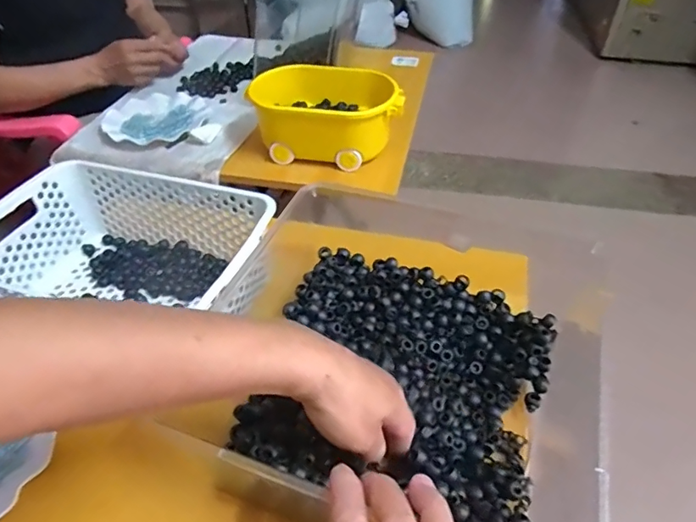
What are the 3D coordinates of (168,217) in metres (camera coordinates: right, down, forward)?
(-0.231, -0.056, 0.639)

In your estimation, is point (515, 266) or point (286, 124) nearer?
point (515, 266)

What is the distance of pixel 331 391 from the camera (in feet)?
1.059

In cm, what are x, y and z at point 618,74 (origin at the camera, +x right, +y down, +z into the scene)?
(130.4, -90.1, 240.4)

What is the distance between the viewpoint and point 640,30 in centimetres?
222.3

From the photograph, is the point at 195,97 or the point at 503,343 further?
the point at 195,97

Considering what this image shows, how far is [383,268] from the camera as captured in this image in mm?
532

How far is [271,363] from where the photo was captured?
295 millimetres

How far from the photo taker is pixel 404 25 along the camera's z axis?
96.99 inches

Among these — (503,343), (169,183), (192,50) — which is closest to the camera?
(503,343)

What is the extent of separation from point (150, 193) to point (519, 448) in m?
0.508

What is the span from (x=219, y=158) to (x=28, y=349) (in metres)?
0.640

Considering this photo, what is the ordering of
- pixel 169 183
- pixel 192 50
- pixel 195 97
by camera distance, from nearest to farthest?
pixel 169 183, pixel 195 97, pixel 192 50

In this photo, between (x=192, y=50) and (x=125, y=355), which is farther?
(x=192, y=50)

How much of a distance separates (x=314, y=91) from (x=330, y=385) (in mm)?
652

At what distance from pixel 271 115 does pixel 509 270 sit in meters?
0.425

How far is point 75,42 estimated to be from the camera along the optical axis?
39.77 inches

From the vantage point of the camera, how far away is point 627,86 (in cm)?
237.8

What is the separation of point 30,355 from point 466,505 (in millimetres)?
324

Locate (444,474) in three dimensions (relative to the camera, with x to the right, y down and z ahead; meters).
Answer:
(0.079, 0.175, 0.407)

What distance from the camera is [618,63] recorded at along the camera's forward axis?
2.424 metres

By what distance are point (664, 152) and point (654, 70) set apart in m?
0.479

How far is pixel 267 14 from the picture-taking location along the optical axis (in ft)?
8.120
